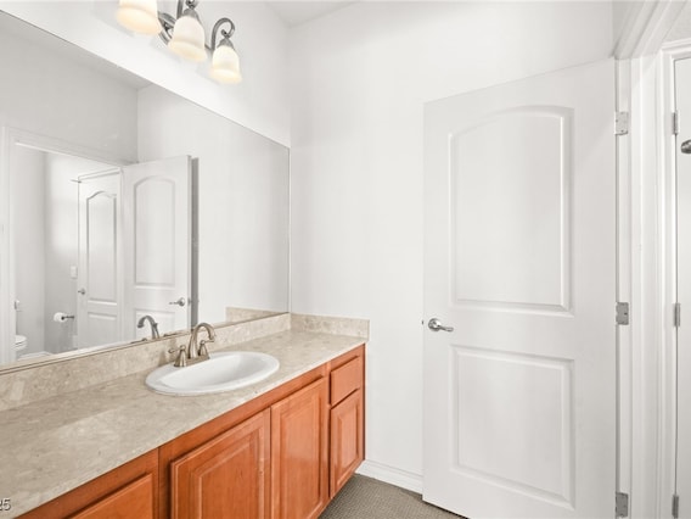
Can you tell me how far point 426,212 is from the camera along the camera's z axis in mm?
1842

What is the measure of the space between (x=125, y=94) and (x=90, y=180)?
15.2 inches

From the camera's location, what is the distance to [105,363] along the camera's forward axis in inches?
47.9

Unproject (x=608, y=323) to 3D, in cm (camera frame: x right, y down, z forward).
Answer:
(107, 26, 147)

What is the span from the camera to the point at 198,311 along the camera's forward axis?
167cm

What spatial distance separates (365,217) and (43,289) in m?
1.50

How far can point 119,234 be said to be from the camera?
1.32 meters

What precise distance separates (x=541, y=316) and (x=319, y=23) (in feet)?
6.95

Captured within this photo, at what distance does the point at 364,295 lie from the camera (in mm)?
2052

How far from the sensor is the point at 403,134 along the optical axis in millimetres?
1949

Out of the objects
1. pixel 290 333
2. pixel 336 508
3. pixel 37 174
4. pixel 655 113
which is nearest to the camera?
pixel 37 174

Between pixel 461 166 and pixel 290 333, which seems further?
pixel 290 333

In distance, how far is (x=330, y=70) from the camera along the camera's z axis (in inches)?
85.0

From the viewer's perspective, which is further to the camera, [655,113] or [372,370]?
[372,370]

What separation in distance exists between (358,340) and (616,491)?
4.08ft

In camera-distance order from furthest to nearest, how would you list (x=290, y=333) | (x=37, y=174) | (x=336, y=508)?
(x=290, y=333) → (x=336, y=508) → (x=37, y=174)

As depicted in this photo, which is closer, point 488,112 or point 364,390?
point 488,112

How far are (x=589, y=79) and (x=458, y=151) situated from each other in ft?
1.87

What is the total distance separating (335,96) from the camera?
2.14 m

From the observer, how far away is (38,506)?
2.05 feet

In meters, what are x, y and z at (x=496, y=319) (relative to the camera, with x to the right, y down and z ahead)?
(0.71, 0.28, 1.66)

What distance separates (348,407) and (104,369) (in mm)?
1147

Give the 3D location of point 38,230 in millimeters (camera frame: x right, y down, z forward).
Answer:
(-992, -92, 1079)
